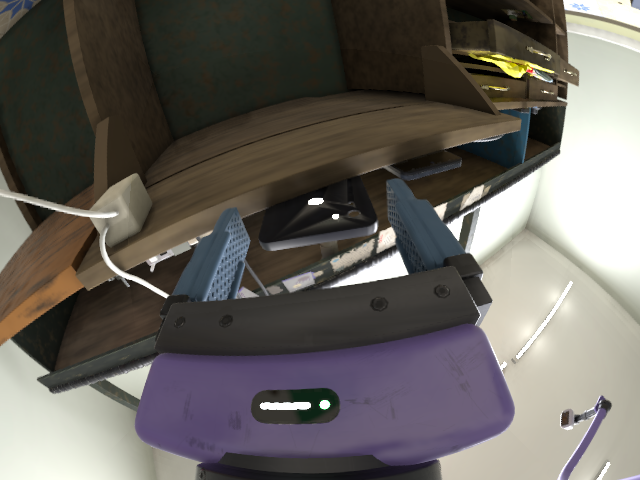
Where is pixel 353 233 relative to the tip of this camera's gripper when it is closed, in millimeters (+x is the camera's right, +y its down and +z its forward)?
(25, 14, -5)

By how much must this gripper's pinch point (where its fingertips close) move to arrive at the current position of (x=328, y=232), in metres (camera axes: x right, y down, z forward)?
(0.009, 0.013, -0.006)

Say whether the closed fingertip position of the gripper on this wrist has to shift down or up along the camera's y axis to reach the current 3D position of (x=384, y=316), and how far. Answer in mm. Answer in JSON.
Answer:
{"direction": "down", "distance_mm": 37}

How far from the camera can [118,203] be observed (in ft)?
0.45

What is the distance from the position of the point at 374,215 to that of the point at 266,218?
7.6 centimetres

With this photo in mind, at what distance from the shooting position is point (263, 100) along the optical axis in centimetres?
66.1

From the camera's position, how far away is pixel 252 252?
62.4 cm

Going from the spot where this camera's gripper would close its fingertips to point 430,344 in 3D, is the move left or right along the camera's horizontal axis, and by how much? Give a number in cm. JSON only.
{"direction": "right", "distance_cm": 2.9}

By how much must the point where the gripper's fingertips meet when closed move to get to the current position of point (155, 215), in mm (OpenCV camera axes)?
(-138, -3, 25)

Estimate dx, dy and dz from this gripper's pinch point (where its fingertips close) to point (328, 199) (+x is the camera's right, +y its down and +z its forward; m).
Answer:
(0.010, -0.012, 0.025)

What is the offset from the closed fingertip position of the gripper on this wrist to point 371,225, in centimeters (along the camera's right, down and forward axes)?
(3.5, 0.9, -0.7)

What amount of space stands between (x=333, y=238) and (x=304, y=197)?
2.10 inches

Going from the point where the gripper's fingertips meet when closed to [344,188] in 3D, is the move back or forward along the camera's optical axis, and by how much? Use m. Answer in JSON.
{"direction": "forward", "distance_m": 0.035}

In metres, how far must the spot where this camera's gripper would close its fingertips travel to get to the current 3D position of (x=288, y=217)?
0.02

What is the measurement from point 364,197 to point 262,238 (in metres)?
0.08

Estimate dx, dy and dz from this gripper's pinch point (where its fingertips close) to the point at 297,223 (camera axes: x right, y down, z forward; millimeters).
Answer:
(-11, 7, 8)

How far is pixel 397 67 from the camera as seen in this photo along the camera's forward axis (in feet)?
1.59

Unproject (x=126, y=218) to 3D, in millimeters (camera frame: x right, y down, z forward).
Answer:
(-149, -17, 146)

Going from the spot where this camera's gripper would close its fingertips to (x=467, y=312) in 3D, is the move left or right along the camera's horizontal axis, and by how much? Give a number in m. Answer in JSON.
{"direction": "right", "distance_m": 0.041}

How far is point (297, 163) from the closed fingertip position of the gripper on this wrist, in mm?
63
